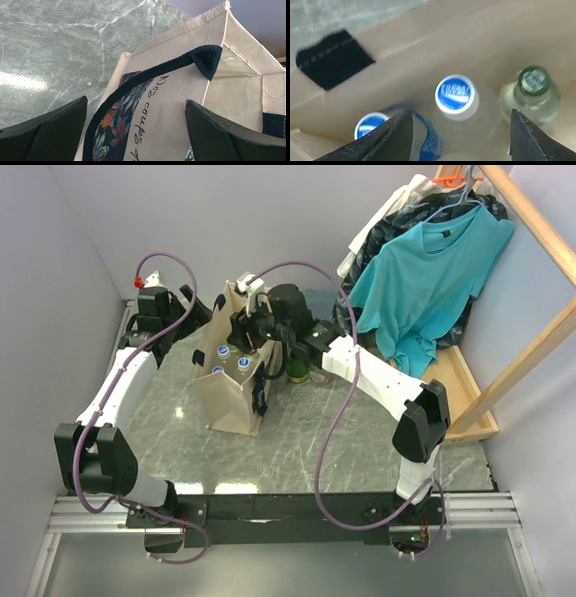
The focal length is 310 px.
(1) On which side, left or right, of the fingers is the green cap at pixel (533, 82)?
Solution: right
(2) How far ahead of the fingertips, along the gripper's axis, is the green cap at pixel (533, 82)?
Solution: 3.3 in
